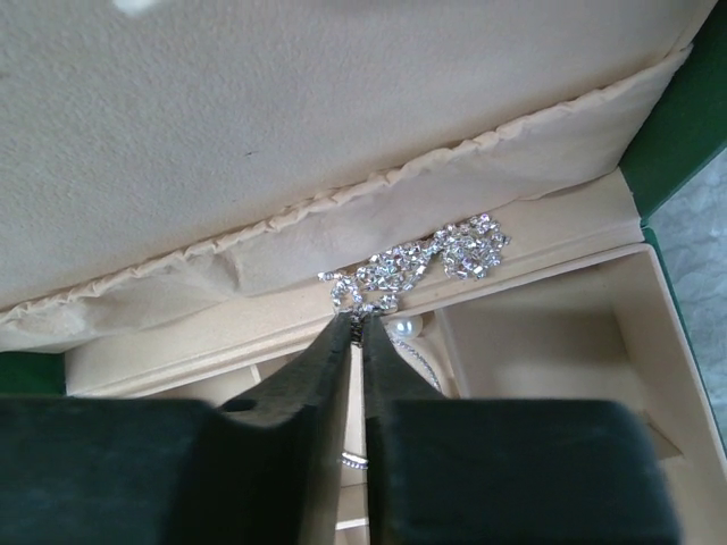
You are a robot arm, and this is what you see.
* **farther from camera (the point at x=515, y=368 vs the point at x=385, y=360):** the point at x=515, y=368
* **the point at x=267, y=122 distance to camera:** 0.08 m
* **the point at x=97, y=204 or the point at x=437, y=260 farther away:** the point at x=437, y=260
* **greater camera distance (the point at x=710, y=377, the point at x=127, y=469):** the point at x=710, y=377
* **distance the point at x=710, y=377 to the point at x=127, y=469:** 0.23 m
